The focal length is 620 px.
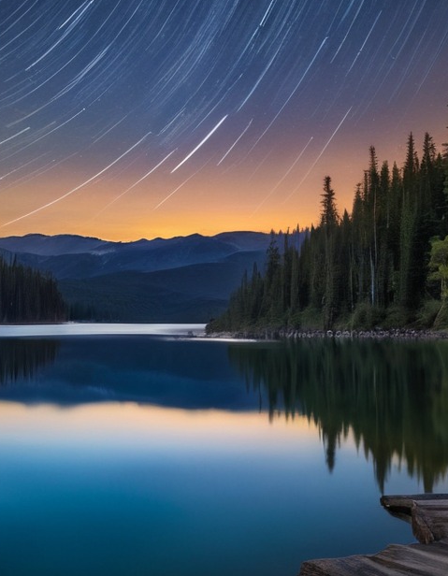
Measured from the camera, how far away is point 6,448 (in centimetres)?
2242

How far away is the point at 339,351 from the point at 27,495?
5057cm

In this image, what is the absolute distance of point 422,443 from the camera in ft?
66.7

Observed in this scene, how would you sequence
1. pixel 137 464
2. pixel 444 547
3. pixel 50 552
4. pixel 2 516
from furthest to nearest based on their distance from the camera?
pixel 137 464 > pixel 2 516 > pixel 50 552 > pixel 444 547

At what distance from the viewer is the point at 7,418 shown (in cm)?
2874

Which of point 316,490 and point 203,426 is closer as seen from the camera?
point 316,490

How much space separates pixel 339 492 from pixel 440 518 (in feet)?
13.9

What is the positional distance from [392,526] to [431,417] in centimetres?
1230

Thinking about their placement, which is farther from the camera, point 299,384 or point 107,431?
point 299,384

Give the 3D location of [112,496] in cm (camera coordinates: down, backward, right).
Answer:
(537, -1666, -293)

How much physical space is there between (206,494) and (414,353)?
1592 inches

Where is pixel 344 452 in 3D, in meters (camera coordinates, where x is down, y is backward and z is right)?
(4.97, -20.10, 3.65)

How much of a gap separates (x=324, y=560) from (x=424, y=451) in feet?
35.8

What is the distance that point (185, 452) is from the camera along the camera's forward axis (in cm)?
2176

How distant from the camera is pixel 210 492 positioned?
54.8 feet

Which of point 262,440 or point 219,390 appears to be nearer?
point 262,440

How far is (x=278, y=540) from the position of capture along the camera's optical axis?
495 inches

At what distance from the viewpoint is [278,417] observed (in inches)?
1082

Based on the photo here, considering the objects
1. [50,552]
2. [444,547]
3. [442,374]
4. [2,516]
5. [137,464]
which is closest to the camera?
[444,547]

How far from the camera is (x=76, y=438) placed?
80.5ft

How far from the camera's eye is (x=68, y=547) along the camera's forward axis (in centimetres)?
1243

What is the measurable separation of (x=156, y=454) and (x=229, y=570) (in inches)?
429

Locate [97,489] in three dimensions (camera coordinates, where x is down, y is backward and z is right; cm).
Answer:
(545, -1747, -349)
